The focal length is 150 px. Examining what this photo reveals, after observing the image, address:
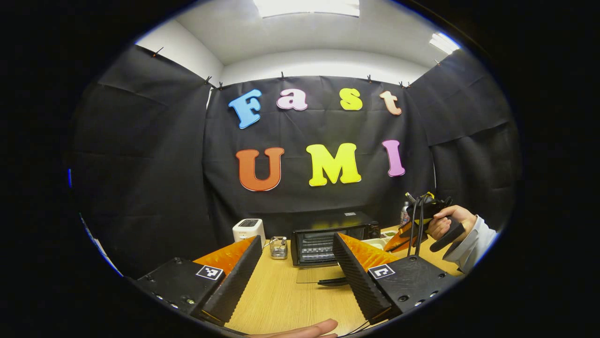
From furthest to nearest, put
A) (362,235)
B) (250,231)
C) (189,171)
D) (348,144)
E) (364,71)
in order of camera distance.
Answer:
1. (364,71)
2. (348,144)
3. (189,171)
4. (250,231)
5. (362,235)

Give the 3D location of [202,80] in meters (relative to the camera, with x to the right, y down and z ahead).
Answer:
(-0.766, -0.825, 0.791)

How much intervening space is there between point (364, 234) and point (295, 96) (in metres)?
1.061

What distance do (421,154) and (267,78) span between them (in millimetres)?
1414

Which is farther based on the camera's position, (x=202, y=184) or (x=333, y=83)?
(x=333, y=83)

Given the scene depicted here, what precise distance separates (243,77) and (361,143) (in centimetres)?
123.4

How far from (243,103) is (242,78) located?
0.427 m

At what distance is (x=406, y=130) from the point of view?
2.956 feet

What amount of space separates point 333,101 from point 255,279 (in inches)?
48.77

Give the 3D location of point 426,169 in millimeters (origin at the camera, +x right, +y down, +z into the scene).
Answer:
(978, -20, 835)

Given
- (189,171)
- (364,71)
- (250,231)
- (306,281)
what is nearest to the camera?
(306,281)

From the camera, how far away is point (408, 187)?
2.820 feet

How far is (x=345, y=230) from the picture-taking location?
46.8cm

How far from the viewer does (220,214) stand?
855 mm

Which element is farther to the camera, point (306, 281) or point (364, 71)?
point (364, 71)

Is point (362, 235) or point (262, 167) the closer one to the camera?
point (362, 235)

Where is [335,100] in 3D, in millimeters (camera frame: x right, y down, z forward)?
(275, -592, 967)

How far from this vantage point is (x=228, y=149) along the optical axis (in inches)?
35.20

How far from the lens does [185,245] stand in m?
0.570

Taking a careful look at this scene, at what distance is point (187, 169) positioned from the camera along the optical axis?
70.0 cm

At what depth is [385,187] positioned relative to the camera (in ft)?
2.826

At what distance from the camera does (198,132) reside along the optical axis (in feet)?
2.612

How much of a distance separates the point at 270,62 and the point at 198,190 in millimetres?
1488
